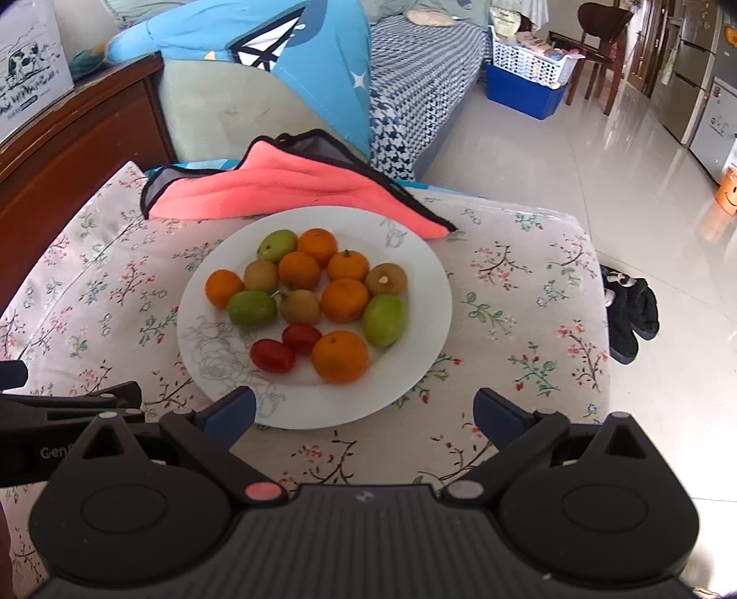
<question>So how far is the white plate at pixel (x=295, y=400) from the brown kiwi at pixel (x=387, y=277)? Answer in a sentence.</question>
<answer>The direct distance between the white plate at pixel (x=295, y=400) and the brown kiwi at pixel (x=387, y=277) works out to 10.1cm.</answer>
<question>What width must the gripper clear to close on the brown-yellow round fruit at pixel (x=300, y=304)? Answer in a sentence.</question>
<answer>The brown-yellow round fruit at pixel (x=300, y=304) has a width of 2.8cm.</answer>
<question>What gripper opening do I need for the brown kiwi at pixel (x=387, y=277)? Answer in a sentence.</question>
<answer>Width-wise, the brown kiwi at pixel (x=387, y=277) comes in at 2.9cm.</answer>
